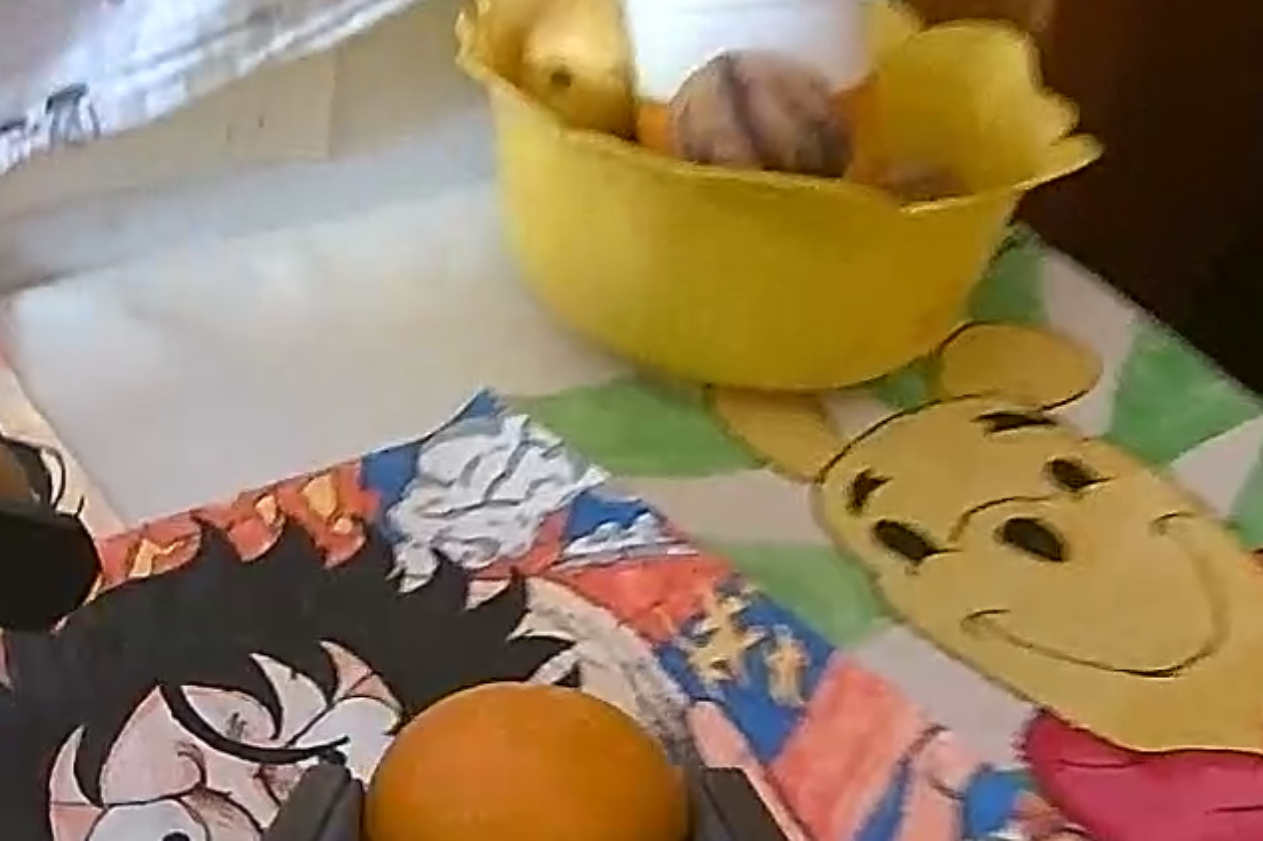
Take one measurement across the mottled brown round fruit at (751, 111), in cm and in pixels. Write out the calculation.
True span ~ 4.9 cm
Opposite edges: (670, 105), (845, 119)
Apparent span = sqrt((845 - 670)**2 + (119 - 105)**2) = 176 px
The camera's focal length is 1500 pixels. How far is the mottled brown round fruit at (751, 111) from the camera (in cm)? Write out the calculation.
Distance = focal length * true span / apparent span = 1500 * 4.9 / 176 = 41.8 cm
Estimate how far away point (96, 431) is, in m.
0.45
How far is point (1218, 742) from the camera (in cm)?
37.4
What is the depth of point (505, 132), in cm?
47.7
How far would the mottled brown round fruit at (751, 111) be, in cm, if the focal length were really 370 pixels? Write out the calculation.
Distance = focal length * true span / apparent span = 370 * 4.9 / 176 = 10.3 cm
